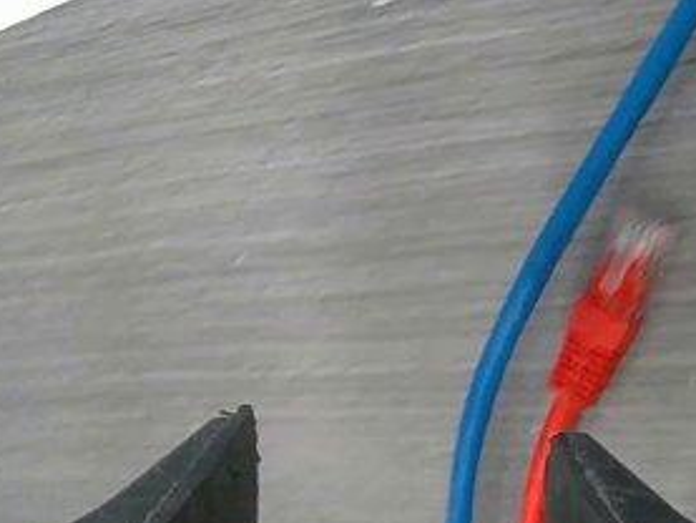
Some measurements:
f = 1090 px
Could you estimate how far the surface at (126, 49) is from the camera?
From the lens, the surface at (126, 49) is about 0.299 m away.
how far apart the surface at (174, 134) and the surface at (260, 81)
Taking depth into account, the surface at (174, 134) and the surface at (260, 81) are 0.031 m apart.
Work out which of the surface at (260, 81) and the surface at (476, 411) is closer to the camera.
In the comparison between the surface at (260, 81) and the surface at (476, 411), the closer to the camera is the surface at (476, 411).
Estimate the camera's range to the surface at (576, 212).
Relative to the camera, the surface at (576, 212) sits at a depth of 0.221 m.
